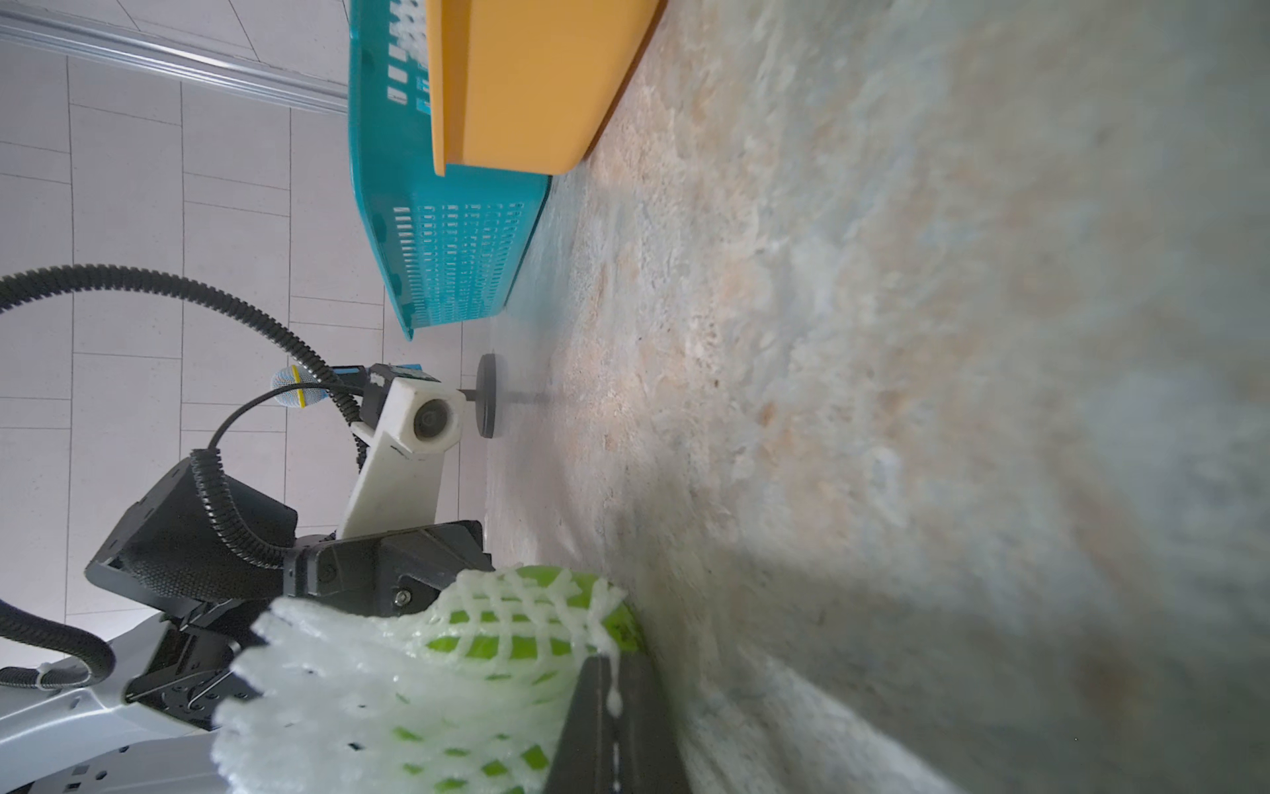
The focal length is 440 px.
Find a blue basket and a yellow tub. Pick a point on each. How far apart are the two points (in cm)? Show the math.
Blue basket: pixel (447, 227), depth: about 28.9 cm
Yellow tub: pixel (526, 64), depth: about 13.8 cm
Gap across the image: about 8.3 cm
Depth gap = 28.9 - 13.8 = 15.1 cm
Straight-line distance = sqrt(gap across the image^2 + depth gap^2) = sqrt(8.3^2 + 15.1^2) = 17.2 cm
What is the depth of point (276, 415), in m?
0.686
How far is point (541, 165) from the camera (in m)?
0.196
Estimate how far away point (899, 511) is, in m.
0.064
